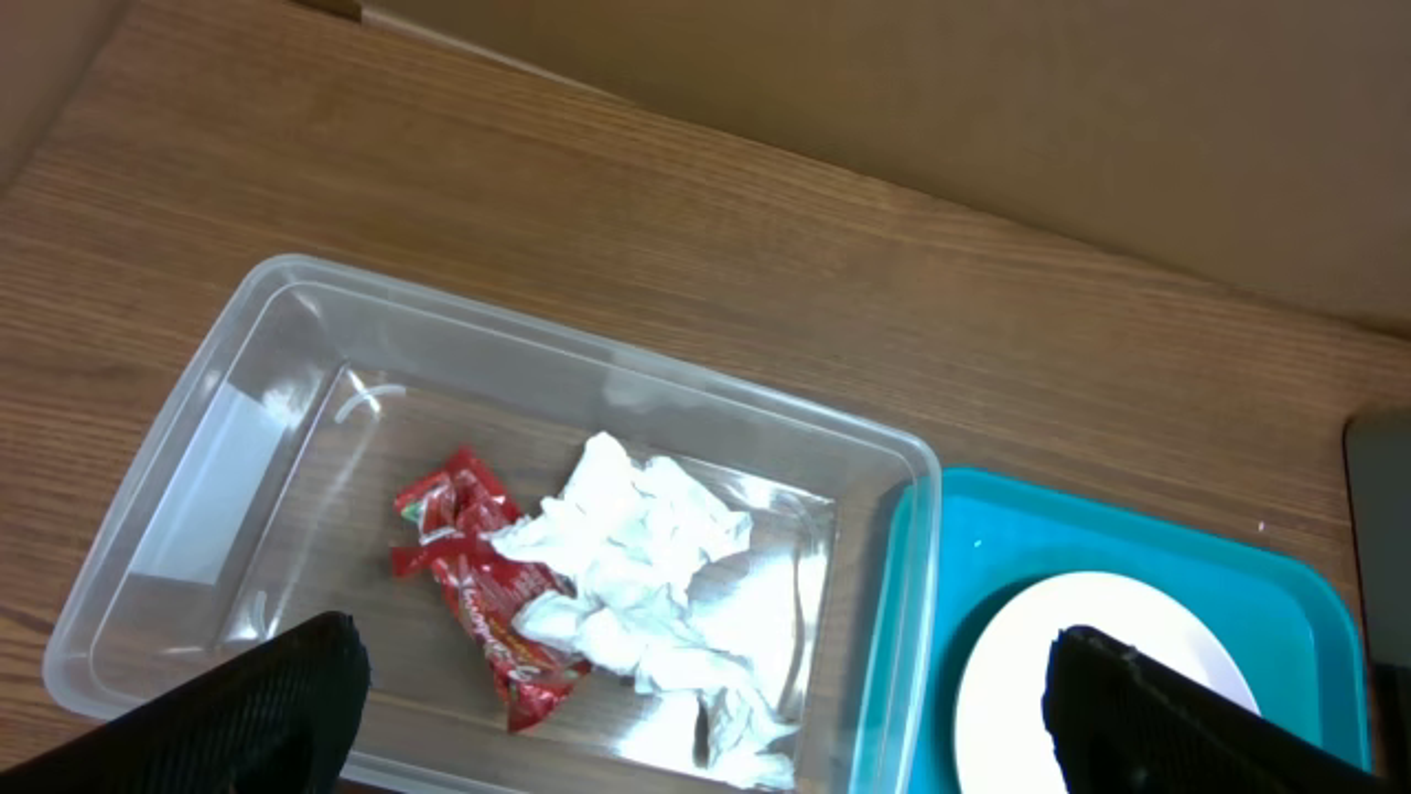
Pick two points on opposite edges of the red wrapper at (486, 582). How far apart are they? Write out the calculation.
Real size: about 12.6 cm
Opposite edges: (414, 483), (568, 693)
Apparent size = sqrt((568 - 414)^2 + (693 - 483)^2) = 260 px
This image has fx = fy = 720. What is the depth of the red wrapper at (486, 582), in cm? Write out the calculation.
Depth = focal length * real size / apparent size = 720 * 12.6 / 260 = 34.9 cm
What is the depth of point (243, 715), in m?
0.07
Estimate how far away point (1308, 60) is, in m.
0.37
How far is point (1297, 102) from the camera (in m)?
0.39
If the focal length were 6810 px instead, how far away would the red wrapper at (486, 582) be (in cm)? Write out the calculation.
Depth = focal length * real size / apparent size = 6810 * 12.6 / 260 = 330.0 cm
